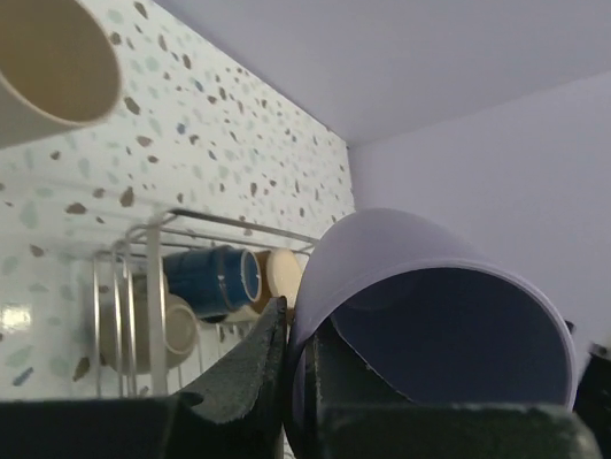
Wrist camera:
**If you measured from the camera, how much farther would the spot at <442, 48> be than the spot at <31, 125>? (in inches) Leave out the unit.**
17.9

**What is the true 3D distance from the spot at <332, 258> to the spot at <283, 318>? (in inches) Leave out the unit.**
0.9

**Which of the spot at <31, 15> and the spot at <332, 258> is the camera farther from?**
spot at <31, 15>

